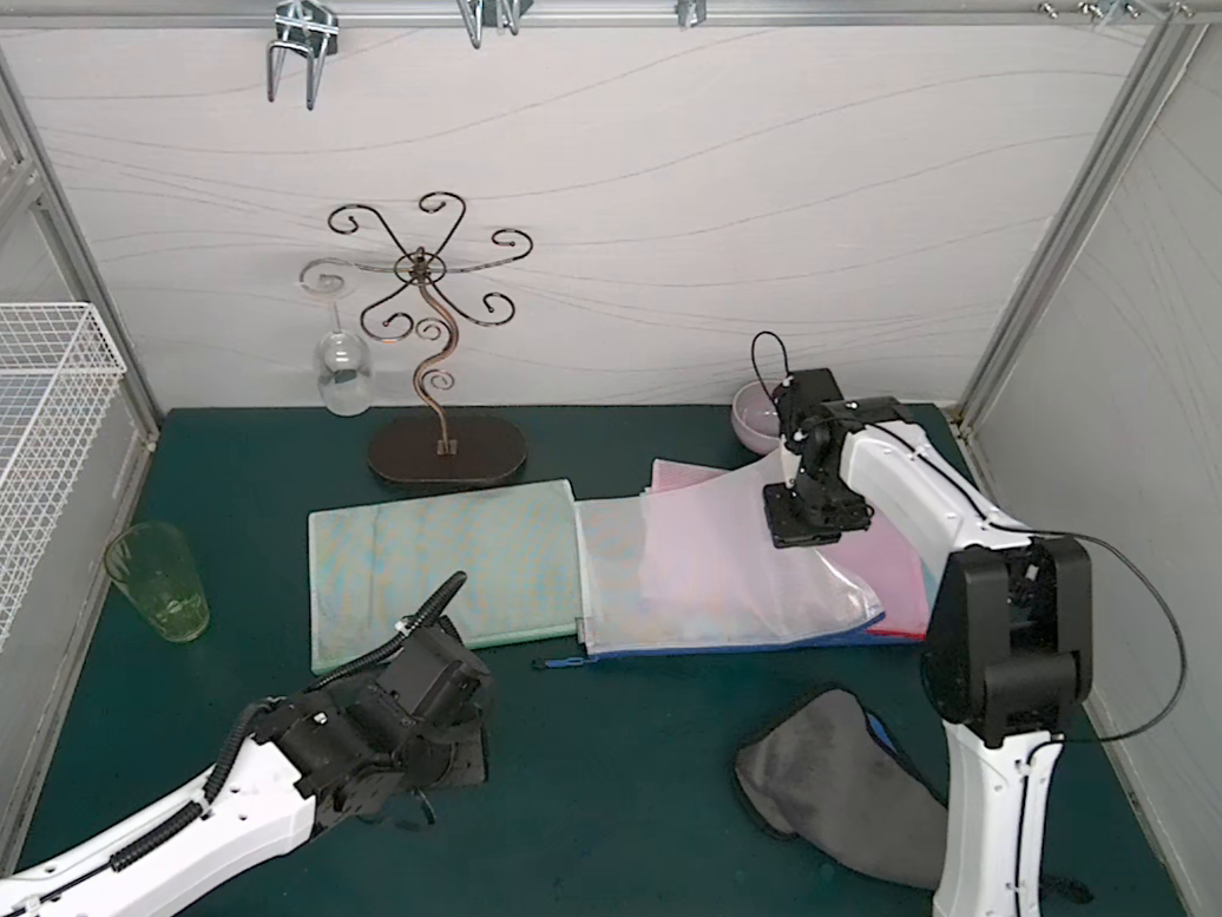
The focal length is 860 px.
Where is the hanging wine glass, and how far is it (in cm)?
(343, 360), 98.0 cm
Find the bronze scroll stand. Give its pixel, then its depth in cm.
(437, 449), 117.7 cm
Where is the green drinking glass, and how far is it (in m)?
(152, 564), 0.963 m
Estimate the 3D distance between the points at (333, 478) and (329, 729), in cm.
64.2
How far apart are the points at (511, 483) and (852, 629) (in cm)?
46.0
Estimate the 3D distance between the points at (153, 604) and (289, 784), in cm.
51.7
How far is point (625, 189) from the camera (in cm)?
100.9
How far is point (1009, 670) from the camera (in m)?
0.58
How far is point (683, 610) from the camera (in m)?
1.01
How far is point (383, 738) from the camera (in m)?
0.60
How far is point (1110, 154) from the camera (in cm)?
94.6
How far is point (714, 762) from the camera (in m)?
0.93
